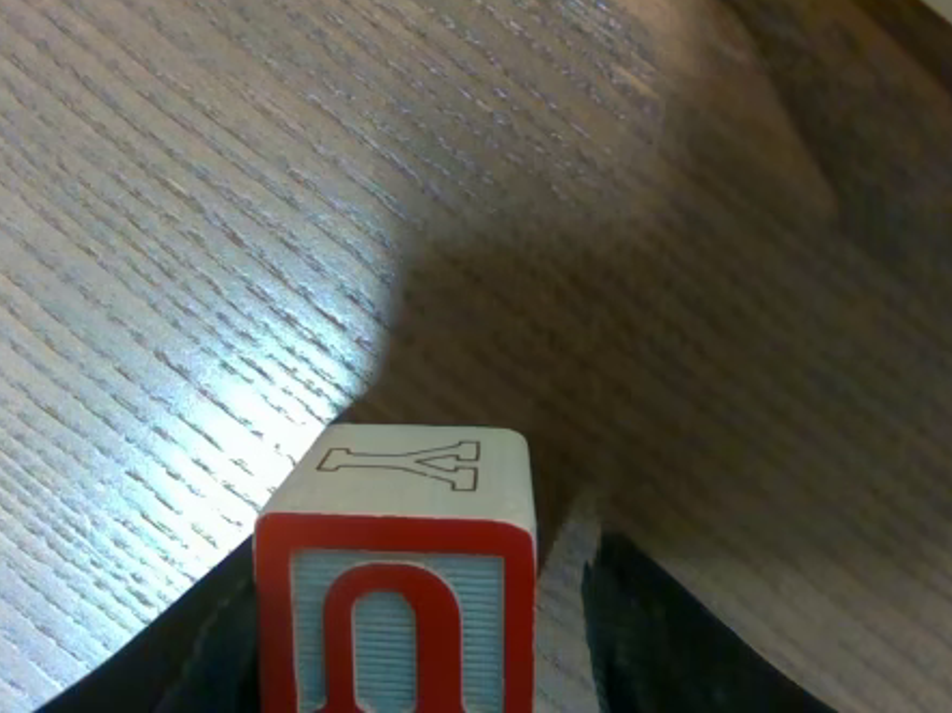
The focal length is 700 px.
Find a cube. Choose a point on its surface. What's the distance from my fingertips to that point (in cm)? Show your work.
Where the fingertips would meet: at (422, 573), depth ~ 9.5 cm
Cube: at (393, 543), depth ~ 7.1 cm
Forward = object depth - fingertip depth = 7.1 - 9.5 = -2.4 cm
Right of the fingertips ~ -0.3 cm
Down from the fingertips ~ -1.2 cm
Straight-line distance = sqrt(forward**2 + right**2 + down**2) = sqrt((-2.4)**2 + (-0.3)**2 + (-1.2)**2) = 2.7 cm
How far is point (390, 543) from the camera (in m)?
0.071
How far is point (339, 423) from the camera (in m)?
0.103
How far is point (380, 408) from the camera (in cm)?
10.2
